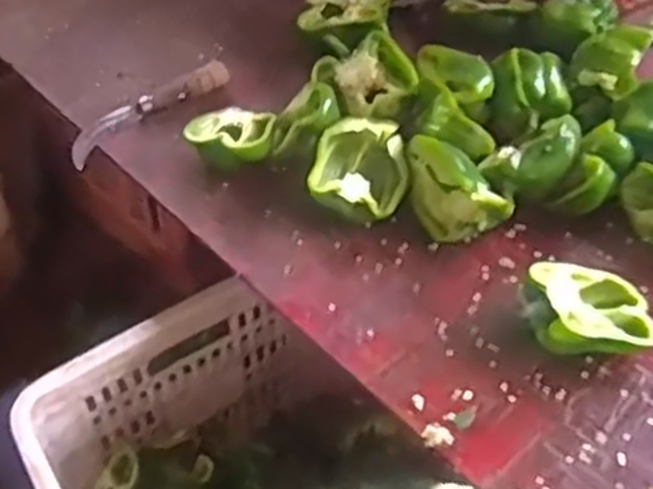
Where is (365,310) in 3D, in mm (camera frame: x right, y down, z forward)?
(29, 52, 707)

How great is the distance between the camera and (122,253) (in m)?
1.172

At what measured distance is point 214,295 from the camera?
0.808m

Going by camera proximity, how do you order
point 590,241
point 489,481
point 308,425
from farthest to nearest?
point 308,425
point 590,241
point 489,481

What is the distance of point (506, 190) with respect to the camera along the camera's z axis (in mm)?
762

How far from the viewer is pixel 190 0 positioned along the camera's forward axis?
99.1 centimetres

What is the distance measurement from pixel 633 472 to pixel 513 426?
79mm

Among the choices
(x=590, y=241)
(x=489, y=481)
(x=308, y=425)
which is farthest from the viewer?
(x=308, y=425)

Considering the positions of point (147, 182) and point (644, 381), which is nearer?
point (644, 381)

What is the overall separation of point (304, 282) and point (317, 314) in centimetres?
3.8

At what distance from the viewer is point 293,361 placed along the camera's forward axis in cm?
98.3

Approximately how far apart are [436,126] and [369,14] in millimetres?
164

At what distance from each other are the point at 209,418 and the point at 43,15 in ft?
1.792

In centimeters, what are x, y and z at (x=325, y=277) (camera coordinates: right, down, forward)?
(-0.4, 2.7, 73.3)

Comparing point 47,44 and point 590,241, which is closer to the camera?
point 590,241

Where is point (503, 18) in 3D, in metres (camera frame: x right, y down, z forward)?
(0.185, -0.244, 0.917)

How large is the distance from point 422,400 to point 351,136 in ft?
0.839

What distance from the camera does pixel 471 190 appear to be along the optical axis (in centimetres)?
71.2

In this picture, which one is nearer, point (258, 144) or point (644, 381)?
point (644, 381)

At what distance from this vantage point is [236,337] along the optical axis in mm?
871

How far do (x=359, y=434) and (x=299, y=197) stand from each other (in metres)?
0.284

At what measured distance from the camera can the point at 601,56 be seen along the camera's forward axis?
0.833 meters

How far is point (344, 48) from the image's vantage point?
0.863 m
